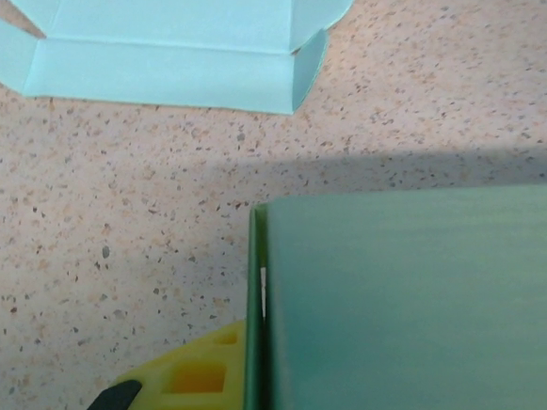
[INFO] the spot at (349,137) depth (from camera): 7.6 inches
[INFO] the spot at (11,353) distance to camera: 5.4 inches
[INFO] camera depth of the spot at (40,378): 5.3 inches
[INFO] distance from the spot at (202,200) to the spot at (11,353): 3.8 inches
